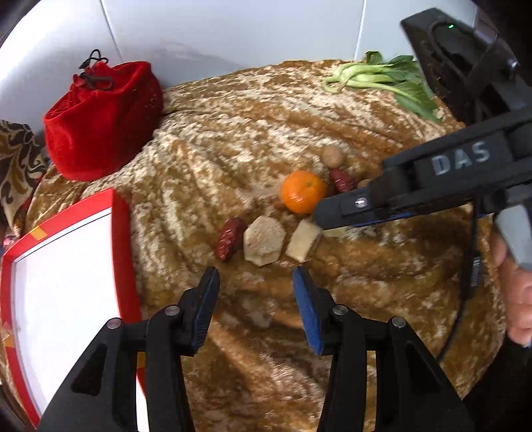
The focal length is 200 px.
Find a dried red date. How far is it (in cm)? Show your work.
Pixel: (231, 234)
Edges: (224, 260), (236, 217)
Size in pixels = sqrt((236 - 224)^2 + (260 - 217)^2) = 45 px
Real size ≈ 3.3 cm
Distance = focal length * real size / size in pixels = 200 * 3.3 / 45 = 14.7 cm
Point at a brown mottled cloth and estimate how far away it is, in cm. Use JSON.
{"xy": [231, 135], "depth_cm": 18.7}
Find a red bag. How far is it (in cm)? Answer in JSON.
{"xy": [96, 128], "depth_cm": 13.8}
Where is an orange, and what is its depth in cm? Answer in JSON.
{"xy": [303, 189], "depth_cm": 14.6}
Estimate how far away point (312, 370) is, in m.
0.10
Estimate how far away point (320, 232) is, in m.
0.14
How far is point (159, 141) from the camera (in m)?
0.19
